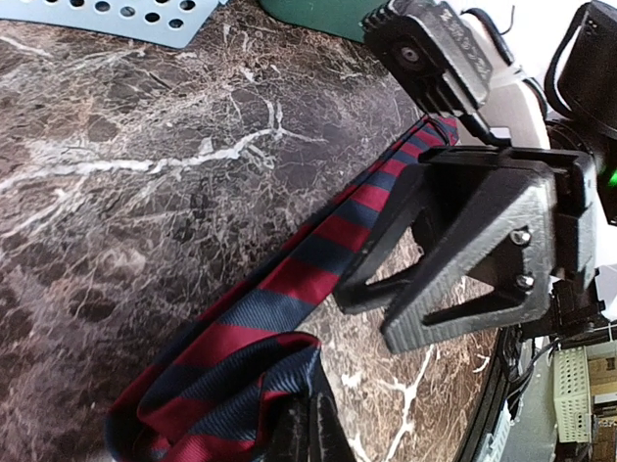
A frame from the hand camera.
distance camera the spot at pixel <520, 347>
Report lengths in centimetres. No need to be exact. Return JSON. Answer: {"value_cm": 41}
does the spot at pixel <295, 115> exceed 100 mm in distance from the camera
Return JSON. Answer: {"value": true}
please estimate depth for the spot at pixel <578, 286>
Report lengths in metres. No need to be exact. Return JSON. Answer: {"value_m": 0.12}
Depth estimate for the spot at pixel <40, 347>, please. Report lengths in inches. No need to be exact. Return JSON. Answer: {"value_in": 4}
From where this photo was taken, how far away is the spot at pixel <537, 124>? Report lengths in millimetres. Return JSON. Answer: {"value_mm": 135}
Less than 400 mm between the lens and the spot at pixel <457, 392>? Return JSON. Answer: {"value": true}
